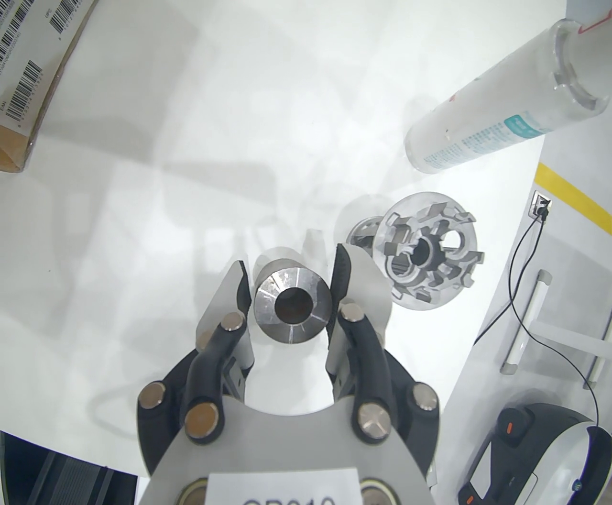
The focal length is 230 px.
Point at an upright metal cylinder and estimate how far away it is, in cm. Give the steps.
Location: (291, 305)
Edges: (254, 297), (331, 305)
Span in pixels = √((331 − 254)² + (305 − 297)²) = 77 px
Real span ≈ 3.3 cm
Depth = focal length × real span ÷ span in pixels = 230 × 3.3 ÷ 77 = 9.9 cm
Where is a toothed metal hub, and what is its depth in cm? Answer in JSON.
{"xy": [425, 259], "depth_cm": 11.3}
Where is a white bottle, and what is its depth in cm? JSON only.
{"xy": [497, 123], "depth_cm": 9.5}
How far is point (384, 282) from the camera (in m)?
0.092
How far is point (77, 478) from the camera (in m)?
0.407
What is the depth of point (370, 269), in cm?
9.9
